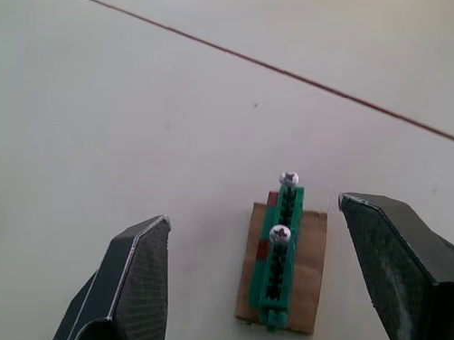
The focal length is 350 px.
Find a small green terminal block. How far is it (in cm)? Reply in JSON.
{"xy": [271, 285], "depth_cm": 11.0}
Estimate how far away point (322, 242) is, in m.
0.126
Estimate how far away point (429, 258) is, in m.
0.065
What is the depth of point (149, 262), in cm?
8.2
